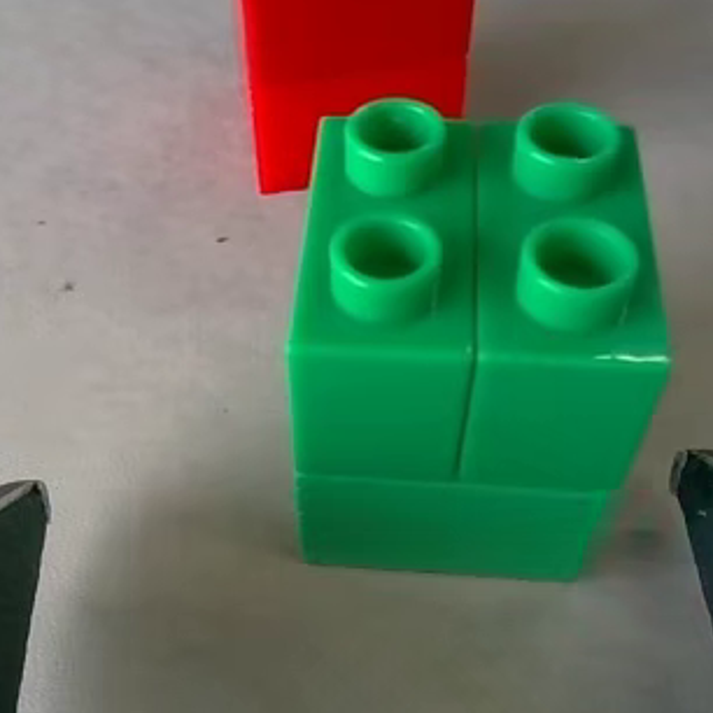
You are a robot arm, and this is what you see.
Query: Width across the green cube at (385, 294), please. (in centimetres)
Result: 1.5
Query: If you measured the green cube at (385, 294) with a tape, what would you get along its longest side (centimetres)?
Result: 3.7
